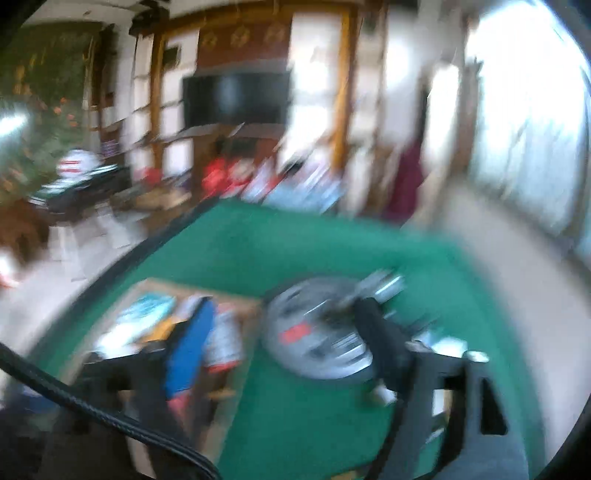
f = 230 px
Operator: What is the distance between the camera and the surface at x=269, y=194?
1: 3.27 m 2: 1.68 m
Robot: 2
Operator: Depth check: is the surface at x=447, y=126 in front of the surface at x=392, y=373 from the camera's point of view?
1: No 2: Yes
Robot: 1
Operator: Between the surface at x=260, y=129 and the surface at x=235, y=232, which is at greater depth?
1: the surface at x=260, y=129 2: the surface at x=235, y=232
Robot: 1
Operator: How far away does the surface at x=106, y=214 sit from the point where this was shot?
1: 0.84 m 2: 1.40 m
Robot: 2
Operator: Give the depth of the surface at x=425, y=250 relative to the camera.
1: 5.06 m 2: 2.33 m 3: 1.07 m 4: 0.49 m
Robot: 4
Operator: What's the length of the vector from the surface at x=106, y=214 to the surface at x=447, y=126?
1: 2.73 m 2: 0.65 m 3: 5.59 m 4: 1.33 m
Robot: 1
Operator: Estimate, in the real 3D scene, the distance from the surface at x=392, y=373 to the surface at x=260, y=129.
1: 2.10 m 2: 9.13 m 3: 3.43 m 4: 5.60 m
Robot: 1
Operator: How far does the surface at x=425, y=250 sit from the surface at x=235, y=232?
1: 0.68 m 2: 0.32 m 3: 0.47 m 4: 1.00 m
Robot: 3
